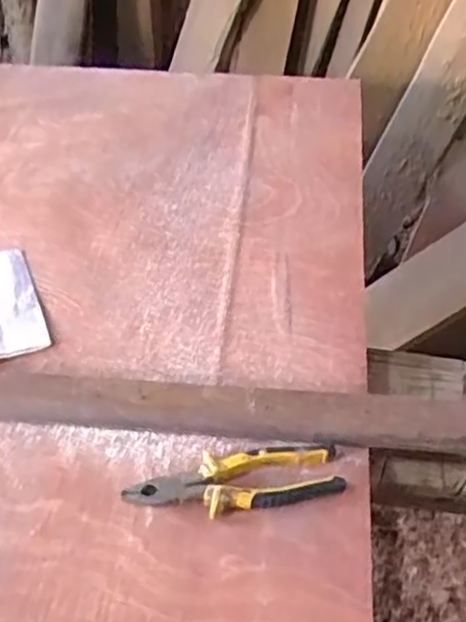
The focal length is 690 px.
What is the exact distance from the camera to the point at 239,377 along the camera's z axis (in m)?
0.730

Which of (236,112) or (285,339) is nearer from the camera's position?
(285,339)

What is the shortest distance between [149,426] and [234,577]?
170mm

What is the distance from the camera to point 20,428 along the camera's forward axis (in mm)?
707

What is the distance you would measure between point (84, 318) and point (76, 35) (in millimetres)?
1052

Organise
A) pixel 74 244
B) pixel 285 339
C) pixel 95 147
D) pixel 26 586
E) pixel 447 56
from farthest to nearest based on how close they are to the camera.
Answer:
pixel 447 56 > pixel 95 147 > pixel 74 244 > pixel 285 339 > pixel 26 586

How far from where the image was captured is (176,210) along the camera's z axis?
910mm

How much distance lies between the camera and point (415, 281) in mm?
1328

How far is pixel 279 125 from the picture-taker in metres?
1.012

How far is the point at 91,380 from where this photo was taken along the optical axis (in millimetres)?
716

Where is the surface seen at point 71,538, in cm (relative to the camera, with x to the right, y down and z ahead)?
(-14.6, 20.6, 63.2)

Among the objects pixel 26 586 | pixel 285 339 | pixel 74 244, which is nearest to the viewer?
pixel 26 586

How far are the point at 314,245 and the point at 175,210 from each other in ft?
0.627

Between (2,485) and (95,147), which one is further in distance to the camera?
(95,147)

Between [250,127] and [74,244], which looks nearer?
[74,244]

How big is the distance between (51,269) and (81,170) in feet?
0.609

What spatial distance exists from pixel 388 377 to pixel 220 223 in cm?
28.7

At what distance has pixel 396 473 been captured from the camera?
716 millimetres

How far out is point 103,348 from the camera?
763mm

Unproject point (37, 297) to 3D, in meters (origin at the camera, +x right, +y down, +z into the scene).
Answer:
(-0.229, -0.016, 0.812)

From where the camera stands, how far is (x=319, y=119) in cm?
100.2

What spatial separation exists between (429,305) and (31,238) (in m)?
0.778

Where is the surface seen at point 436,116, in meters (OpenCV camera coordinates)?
(0.379, -0.364, 1.280)
